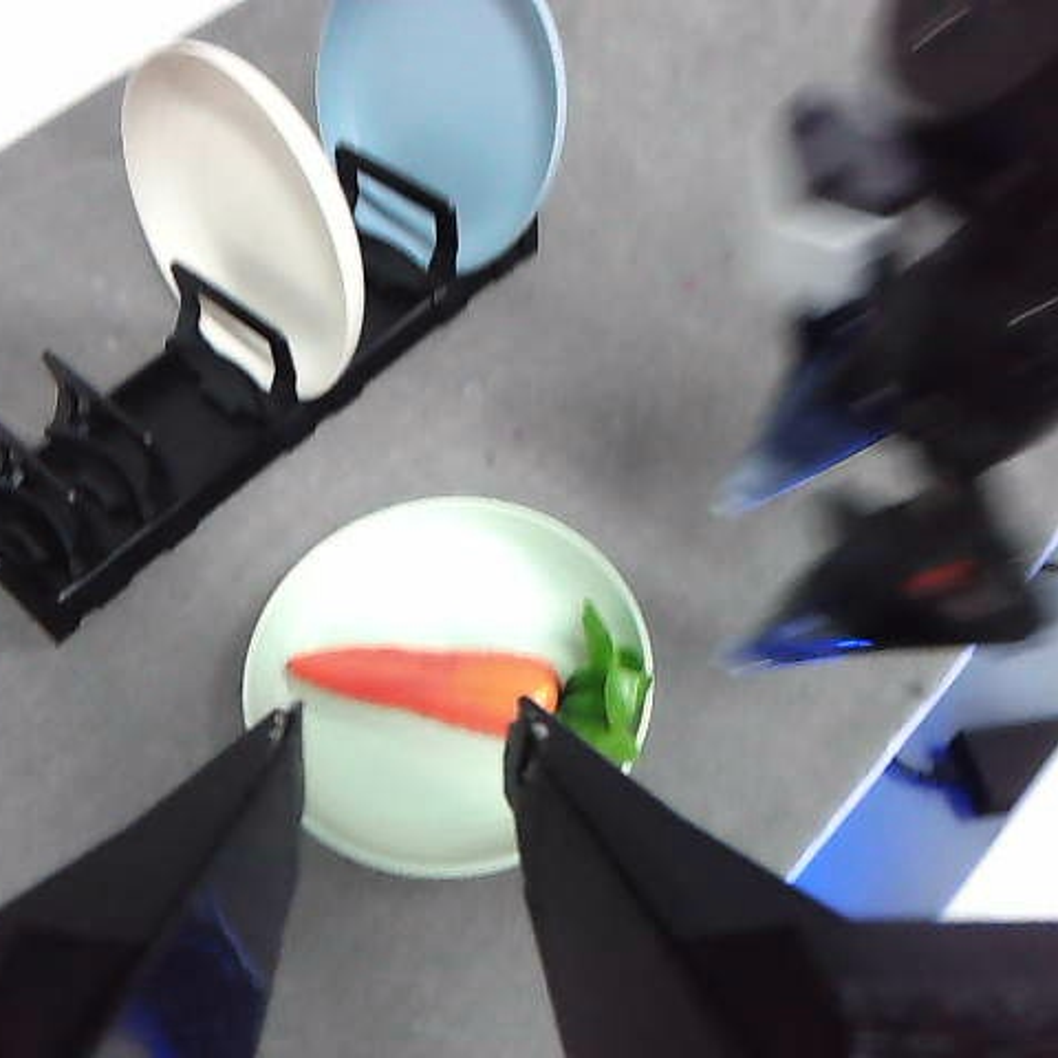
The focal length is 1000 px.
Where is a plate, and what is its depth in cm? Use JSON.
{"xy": [236, 192], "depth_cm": 57.9}
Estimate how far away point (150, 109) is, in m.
0.57
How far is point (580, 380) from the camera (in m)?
0.61
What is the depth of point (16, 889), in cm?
48.5
